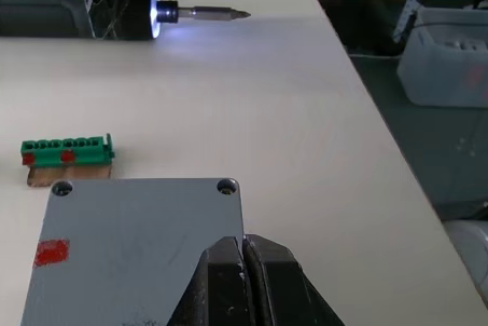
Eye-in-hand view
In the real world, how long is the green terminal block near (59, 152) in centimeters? roughly 4.8 cm
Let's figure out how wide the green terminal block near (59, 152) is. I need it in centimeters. roughly 1.5 cm
